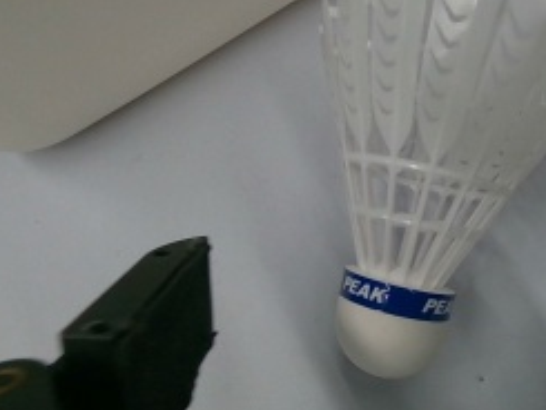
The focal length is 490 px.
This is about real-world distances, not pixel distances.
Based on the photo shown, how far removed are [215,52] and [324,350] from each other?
10.3cm

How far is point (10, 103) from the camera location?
0.142m

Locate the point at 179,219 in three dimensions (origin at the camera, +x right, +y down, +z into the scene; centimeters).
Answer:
(-2.7, 0.5, 15.0)

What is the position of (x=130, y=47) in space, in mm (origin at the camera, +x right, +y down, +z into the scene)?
(-38, -43, 140)

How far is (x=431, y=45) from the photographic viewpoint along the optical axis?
0.239 feet

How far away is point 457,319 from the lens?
4.52 inches

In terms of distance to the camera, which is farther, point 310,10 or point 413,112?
point 310,10

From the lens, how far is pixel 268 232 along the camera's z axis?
0.139m

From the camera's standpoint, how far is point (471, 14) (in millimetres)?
70

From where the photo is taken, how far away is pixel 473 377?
0.357 ft

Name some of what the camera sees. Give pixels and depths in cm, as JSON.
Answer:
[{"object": "white feather shuttlecock", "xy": [437, 108], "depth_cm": 8.0}]

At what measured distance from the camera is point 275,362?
12.6 cm

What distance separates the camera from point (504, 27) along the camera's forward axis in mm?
77

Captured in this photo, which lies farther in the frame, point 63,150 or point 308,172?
point 63,150

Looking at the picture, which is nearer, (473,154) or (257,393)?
(473,154)

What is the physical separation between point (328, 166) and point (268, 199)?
2.0 cm

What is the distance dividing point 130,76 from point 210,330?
3.40 inches

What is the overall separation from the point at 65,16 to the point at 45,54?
0.013m
